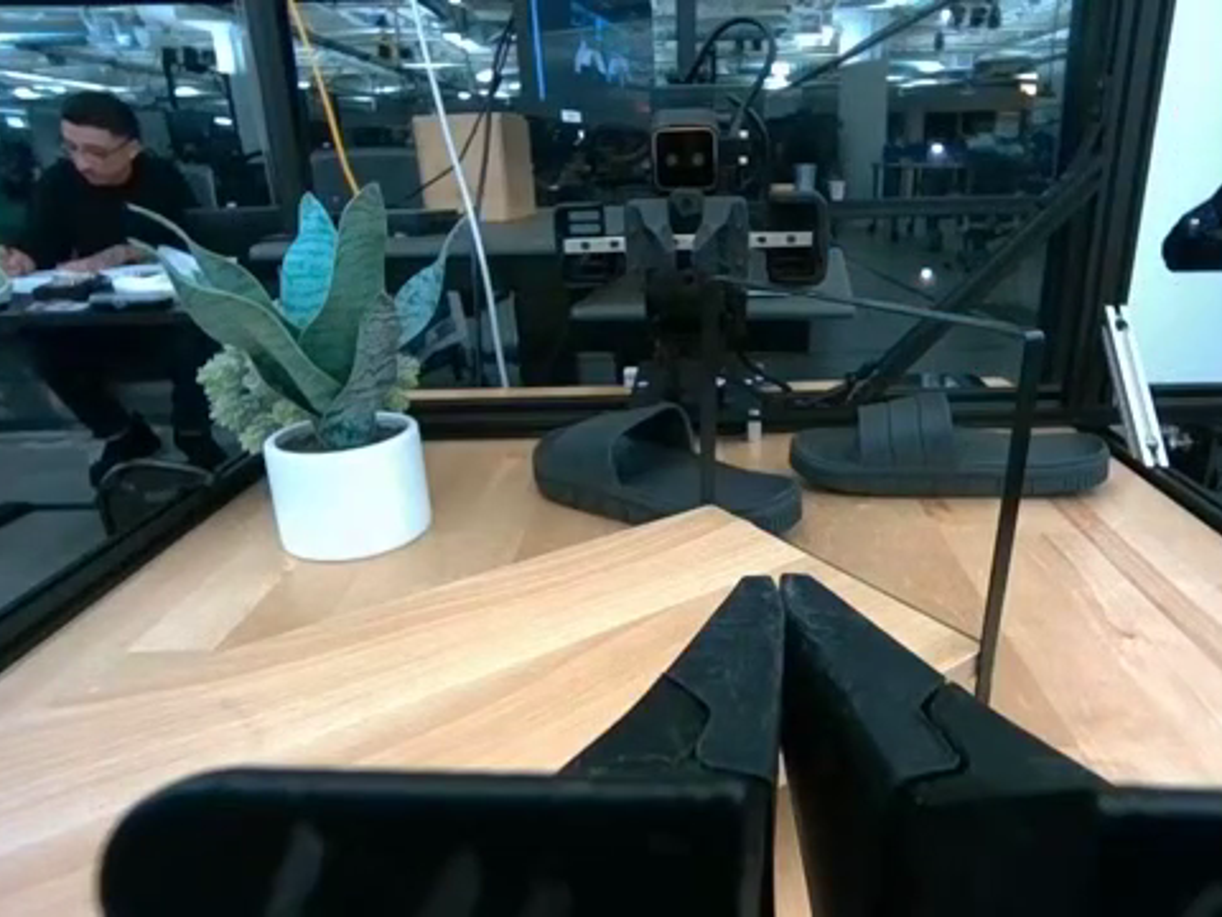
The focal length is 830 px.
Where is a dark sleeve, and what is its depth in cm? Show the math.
Location: (47, 233)
Opposite edges: (40, 180), (46, 267)
Size in the image = √((46 − 40)² + (267 − 180)²) = 87 px
Actual size ≈ 22.7 cm
Depth = focal length × actual size / size in the image = 830 × 22.7 / 87 = 216.6 cm
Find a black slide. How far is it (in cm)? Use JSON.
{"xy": [902, 457], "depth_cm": 62.2}
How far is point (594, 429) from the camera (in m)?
0.626
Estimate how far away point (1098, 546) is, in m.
0.543
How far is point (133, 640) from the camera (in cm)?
45.9
